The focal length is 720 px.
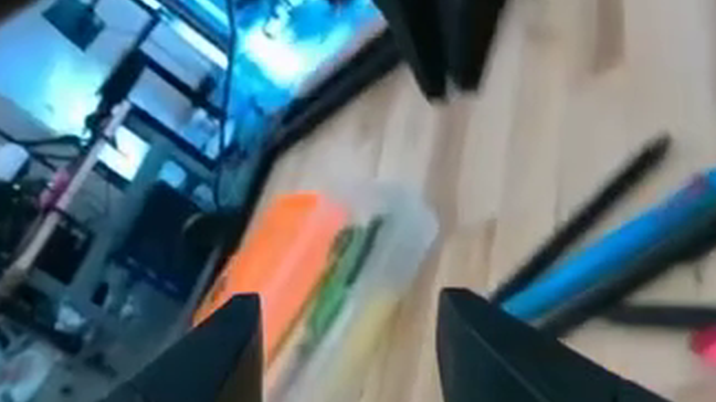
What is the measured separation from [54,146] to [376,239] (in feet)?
13.04

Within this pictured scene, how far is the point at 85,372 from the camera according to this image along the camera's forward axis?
3999mm

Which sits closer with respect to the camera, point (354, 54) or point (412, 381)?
point (412, 381)

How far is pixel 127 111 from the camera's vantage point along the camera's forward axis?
4148 mm

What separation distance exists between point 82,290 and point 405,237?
3.65 metres

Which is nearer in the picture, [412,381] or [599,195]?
[599,195]

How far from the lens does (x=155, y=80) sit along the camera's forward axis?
14.585ft

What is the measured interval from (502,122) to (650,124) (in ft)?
0.46

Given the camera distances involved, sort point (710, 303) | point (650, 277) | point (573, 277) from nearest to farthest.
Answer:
point (710, 303) → point (650, 277) → point (573, 277)

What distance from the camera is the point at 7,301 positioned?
3.75 meters

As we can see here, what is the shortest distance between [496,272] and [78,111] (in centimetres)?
424.6

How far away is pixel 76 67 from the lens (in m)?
4.28

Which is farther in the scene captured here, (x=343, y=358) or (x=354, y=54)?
(x=354, y=54)

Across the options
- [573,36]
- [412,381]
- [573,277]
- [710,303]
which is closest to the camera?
[710,303]

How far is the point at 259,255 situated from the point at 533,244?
34.4 centimetres

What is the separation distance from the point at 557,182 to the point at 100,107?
4.26m

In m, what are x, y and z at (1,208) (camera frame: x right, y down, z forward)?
(-2.040, 0.044, 3.910)

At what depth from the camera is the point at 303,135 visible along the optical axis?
0.88m

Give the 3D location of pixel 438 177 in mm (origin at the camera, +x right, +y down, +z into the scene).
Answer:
(58, -17, 542)

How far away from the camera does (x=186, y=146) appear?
4.32 meters

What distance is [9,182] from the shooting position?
3954 millimetres

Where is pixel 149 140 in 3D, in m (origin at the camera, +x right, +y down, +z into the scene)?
(-1.228, -0.356, 4.107)

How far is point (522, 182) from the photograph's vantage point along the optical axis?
0.45 metres
